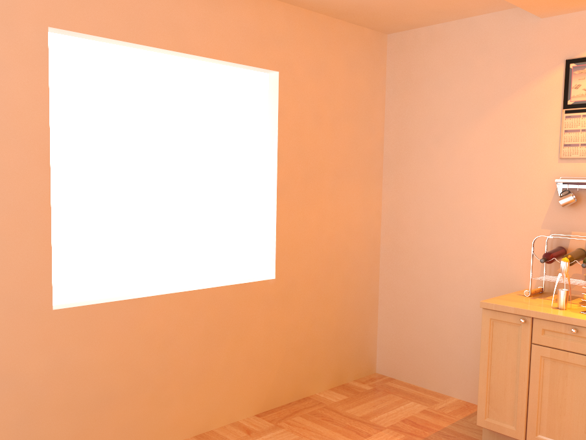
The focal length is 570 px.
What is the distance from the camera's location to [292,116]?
12.7 feet

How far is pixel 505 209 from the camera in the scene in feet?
12.7

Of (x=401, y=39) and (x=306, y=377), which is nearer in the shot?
(x=306, y=377)

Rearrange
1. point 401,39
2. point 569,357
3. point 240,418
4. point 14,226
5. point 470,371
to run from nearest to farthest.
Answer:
point 14,226 → point 569,357 → point 240,418 → point 470,371 → point 401,39

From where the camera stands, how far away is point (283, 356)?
3.94 m

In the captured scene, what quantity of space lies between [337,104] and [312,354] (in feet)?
5.95

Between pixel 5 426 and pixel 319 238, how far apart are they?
2271 mm

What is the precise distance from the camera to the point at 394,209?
452cm

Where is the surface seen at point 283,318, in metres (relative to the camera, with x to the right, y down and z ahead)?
(-0.06, 0.67, 3.92)

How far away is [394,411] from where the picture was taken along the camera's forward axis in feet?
12.8

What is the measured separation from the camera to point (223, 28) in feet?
11.2

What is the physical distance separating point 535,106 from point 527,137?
0.20 m

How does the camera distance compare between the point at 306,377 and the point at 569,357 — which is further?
the point at 306,377

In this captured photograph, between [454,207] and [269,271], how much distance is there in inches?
55.6

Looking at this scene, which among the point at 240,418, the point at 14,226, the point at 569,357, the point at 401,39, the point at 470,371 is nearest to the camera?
the point at 14,226

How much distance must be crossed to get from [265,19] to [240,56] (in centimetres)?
33

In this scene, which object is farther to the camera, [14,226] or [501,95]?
[501,95]

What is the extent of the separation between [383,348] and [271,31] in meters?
2.58

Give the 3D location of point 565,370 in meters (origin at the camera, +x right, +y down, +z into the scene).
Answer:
(1.44, 0.79, 3.05)

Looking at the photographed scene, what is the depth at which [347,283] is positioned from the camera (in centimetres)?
438

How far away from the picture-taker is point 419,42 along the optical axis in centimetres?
431

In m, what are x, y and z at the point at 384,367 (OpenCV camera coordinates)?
(0.74, 1.19, 4.64)

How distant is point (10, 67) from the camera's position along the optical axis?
2612mm
